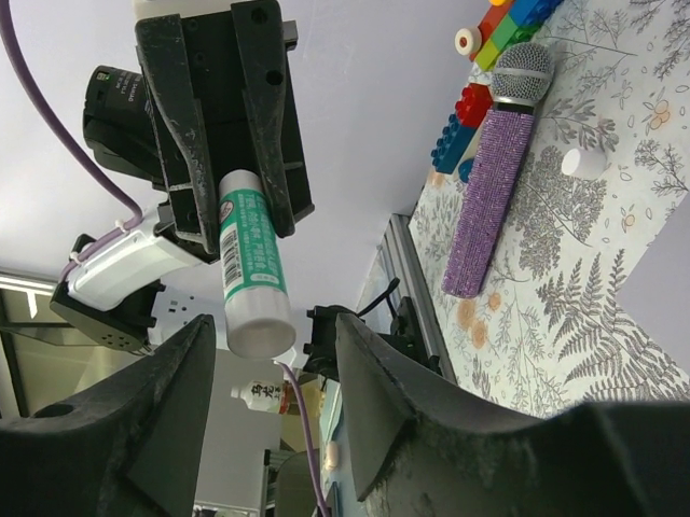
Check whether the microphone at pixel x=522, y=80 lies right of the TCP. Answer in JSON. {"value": true}
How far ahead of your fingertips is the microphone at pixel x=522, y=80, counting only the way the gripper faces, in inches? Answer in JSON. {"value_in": 11.7}
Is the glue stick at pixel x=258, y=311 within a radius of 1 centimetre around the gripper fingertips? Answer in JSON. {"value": false}
